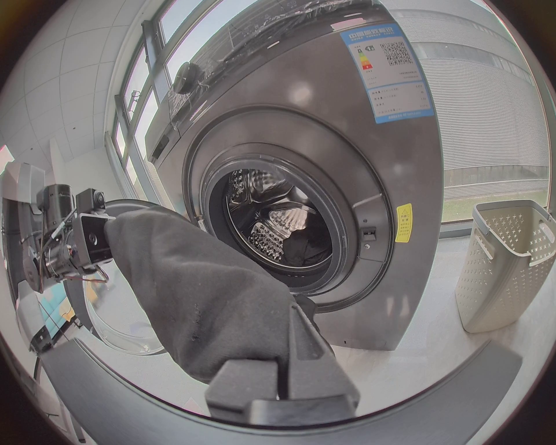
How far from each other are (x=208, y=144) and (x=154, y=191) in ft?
7.910

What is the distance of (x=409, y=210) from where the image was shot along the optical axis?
5.68 inches

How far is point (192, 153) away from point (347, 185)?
0.286 metres

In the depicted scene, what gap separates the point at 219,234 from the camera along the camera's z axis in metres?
0.378

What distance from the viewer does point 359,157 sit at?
148 millimetres

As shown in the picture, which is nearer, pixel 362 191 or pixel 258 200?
pixel 362 191

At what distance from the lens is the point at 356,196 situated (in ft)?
0.579

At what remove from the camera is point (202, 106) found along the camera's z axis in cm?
18.9

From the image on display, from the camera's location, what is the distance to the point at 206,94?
17.3 cm

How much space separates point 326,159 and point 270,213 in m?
0.483

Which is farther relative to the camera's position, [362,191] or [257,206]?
[257,206]

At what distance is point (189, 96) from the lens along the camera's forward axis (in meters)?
0.181

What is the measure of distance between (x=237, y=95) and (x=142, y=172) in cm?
271.8

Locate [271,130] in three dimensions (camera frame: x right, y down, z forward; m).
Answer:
(-0.009, -0.120, 0.179)

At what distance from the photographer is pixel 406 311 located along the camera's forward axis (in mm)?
213

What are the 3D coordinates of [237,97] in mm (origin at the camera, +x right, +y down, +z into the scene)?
(-55, -169, 163)

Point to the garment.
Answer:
[197,289]

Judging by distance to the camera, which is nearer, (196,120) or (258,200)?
(196,120)
